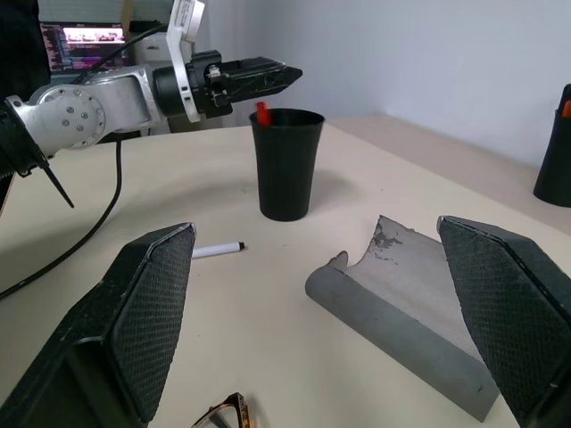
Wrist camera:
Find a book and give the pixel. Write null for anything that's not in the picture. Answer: null
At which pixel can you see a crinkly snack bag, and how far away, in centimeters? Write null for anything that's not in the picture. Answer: null
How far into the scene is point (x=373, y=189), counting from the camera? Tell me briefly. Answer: That's 49.5 centimeters.
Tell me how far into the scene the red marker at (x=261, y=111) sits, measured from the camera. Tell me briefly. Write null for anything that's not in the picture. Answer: Maybe 39.9 centimeters.
